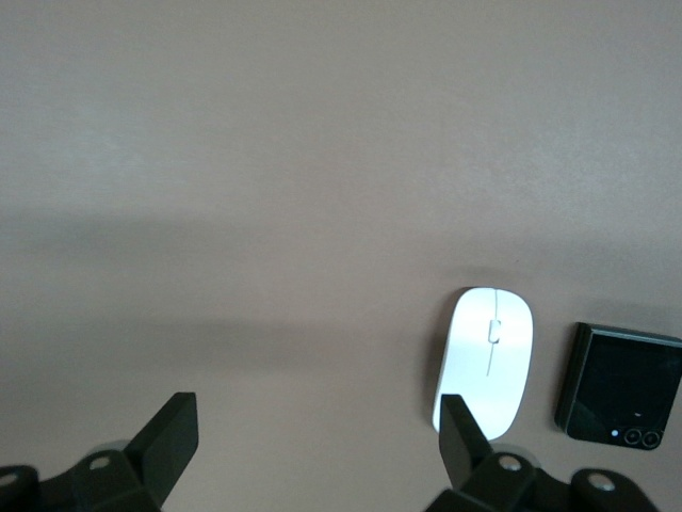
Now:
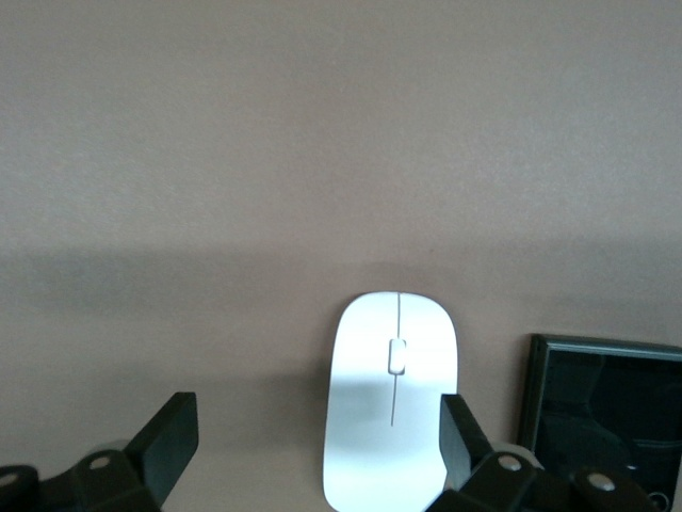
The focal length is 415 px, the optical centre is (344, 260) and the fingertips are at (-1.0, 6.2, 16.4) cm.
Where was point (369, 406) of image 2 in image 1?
[473, 362]
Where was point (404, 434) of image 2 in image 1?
[494, 382]
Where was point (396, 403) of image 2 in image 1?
[492, 362]
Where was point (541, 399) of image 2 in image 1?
[584, 365]
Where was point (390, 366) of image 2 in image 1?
[489, 337]
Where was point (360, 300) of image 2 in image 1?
[470, 292]
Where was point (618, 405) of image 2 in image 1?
[633, 374]
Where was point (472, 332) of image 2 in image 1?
[539, 319]
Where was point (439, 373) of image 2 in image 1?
[520, 345]
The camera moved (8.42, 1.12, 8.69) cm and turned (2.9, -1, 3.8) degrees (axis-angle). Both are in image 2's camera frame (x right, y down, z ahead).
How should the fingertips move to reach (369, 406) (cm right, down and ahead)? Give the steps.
Same point in image 1: (473, 362)
Lens distortion: small
With the camera's turn undone = (473, 362) rotated by (-2.9, 1, -3.8) degrees = (490, 376)
Disparity in x = 490 − 369 = 121 px
Pixels from centre = 490 − 344 = 146 px
Depth = (focal length × move right − pixels from centre × move ahead) / disparity = (415 × 8.42 − 146 × 8.69) / 121 = (3494.3 − 1268.74) / 121 = 2225.56 / 121 = 18.4 cm
Right of the camera = (x − centre x) × depth / focal length = (369 − 344) × 18.4 / 415 = 1.1 cm
Down from the camera = (y − centre y) × depth / focal length = (406 − 260) × 18.4 / 415 = 6.5 cm
From the fingertips = (right, down, depth) − fingertips = (1.1, 6.5, 18.4) − (-1.0, 6.2, 16.4) = (2.1, 0.3, 2.0) cm
Between the fingers? no
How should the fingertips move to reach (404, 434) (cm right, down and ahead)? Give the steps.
Same point in image 1: (494, 382)
Lens distortion: small
With the camera's turn undone = (494, 382) rotated by (-2.9, 1, -3.8) degrees = (513, 395)
Disparity in x = 513 − 404 = 109 px
Pixels from centre = 513 − 344 = 169 px
Depth = (focal length × move right − pixels from centre × move ahead) / disparity = (415 × 8.42 − 169 × 8.69) / 109 = (3494.3 − 1468.61) / 109 = 2025.69 / 109 = 18.6 cm
Right of the camera = (x − centre x) × depth / focal length = (404 − 344) × 18.6 / 415 = 2.7 cm
Down from the camera = (y − centre y) × depth / focal length = (434 − 260) × 18.6 / 415 = 7.8 cm
From the fingertips = (right, down, depth) − fingertips = (2.7, 7.8, 18.6) − (-1.0, 6.2, 16.4) = (3.7, 1.6, 2.2) cm
Between the fingers? no
